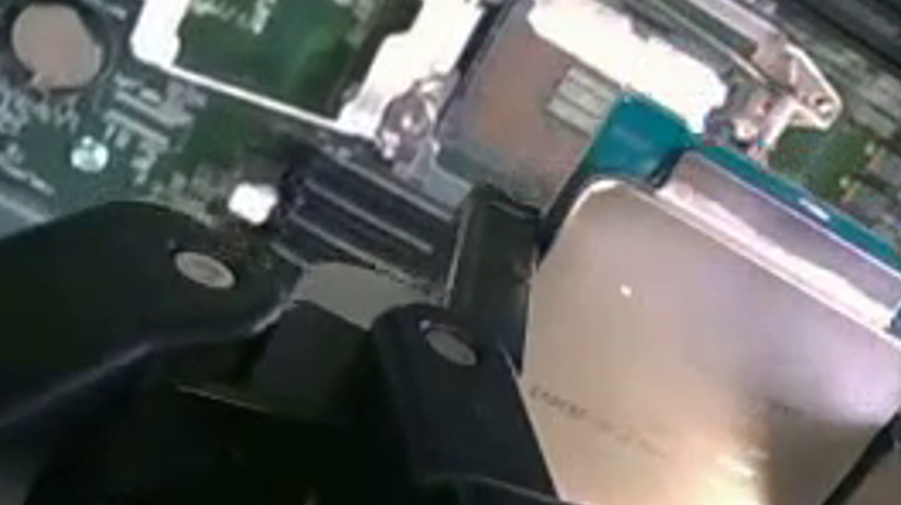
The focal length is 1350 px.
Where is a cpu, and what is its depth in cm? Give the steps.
Location: (701, 370)
Endpoints: (536, 274), (856, 470)
Apparent size = √((856 - 536)² + (470 - 274)²) = 375 px
Physical size ≈ 3.9 cm
Distance = focal length · physical size / apparent size = 1350 · 3.9 / 375 = 14.0 cm
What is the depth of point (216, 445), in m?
0.10
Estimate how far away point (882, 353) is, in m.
0.14
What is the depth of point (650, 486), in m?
0.15
